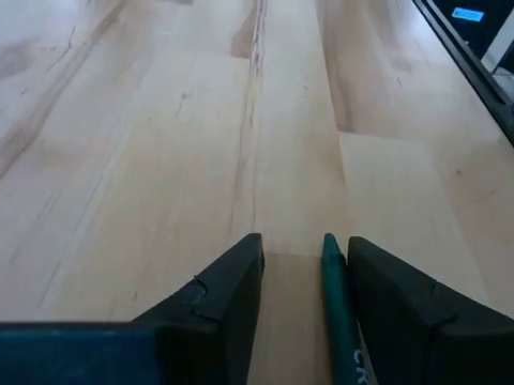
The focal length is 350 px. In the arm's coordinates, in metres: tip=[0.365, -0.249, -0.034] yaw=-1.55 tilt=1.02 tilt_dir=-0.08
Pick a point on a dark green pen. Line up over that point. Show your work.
Dark green pen: pixel (333, 305)
Going straight down, the gripper lands at: (303, 266)
Gap right in the picture ≈ 0.007 m
Gap up in the picture ≈ -0.016 m
Picture right, in the arm's axes = (cos(yaw), sin(yaw)) = (cos(-1.55), sin(-1.55)) = (0.021, -1.000)
Picture up, in the arm's axes = (-sin(yaw), cos(yaw)) = (1.000, 0.021)
Move = gap right × picture right + gap up × picture up = 0.007 × (0.021, -1.000) + (-0.016) × (1.000, 0.021) = (-0.016, -0.007) m
New position = tip + move = (0.365, -0.249) + (-0.016, -0.007) = (0.349, -0.256) m
Length of the move = √((-0.016)² + (-0.007)²) = 0.017 m
Lined up before moving (within 0.02 m)? 0.017 < 0.02, so yes
